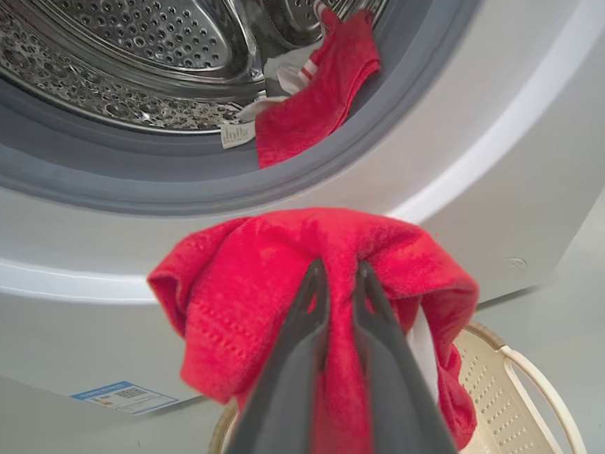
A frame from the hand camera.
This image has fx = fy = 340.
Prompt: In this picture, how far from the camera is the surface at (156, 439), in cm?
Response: Roughly 37.4 centimeters.

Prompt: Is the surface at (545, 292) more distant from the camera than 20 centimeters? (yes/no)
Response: Yes.

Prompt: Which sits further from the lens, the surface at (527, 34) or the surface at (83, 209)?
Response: The surface at (83, 209).

